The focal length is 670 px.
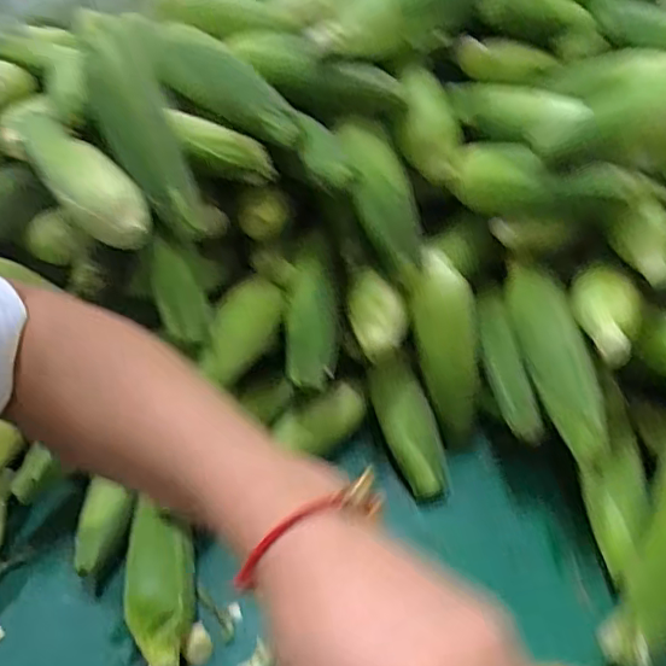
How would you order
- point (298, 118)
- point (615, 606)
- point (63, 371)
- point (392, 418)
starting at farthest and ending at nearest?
1. point (392, 418)
2. point (298, 118)
3. point (615, 606)
4. point (63, 371)

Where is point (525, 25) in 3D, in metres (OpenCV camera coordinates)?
(0.231, -0.369, 0.809)

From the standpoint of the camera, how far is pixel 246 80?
0.788 metres

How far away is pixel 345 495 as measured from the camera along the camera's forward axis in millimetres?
260

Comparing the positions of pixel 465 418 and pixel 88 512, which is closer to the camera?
pixel 88 512

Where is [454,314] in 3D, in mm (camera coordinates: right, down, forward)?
(125, -19, 696)

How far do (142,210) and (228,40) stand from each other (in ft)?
0.857

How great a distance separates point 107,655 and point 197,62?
643mm

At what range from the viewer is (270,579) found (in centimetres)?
24.4

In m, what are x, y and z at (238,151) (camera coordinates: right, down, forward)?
(-0.096, -0.183, 0.680)

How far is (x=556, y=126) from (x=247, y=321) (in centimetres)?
37.5

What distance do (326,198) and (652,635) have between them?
509 millimetres

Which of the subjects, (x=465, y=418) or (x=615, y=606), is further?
(x=465, y=418)

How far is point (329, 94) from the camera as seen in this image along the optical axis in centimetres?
71.5

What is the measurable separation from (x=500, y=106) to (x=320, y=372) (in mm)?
333

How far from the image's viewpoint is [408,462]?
791mm

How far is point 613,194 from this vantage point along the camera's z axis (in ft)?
2.008

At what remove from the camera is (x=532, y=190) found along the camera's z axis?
69.4 centimetres

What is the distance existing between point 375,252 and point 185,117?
0.816 feet

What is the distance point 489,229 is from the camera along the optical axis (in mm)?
739

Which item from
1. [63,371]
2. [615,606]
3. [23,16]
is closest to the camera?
[63,371]

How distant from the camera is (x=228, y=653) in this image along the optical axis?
2.080 feet
